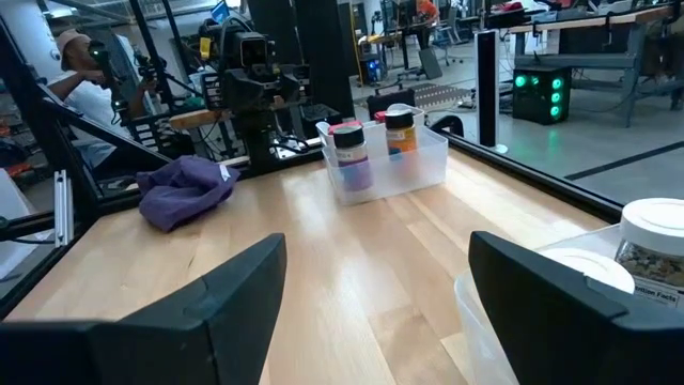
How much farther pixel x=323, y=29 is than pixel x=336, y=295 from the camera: 3.11 metres.
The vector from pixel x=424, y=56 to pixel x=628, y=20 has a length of 2.63 metres.
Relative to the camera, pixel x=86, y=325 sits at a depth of 0.04 metres.
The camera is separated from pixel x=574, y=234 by 0.38 metres.
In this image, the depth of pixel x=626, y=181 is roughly 2.25 metres.
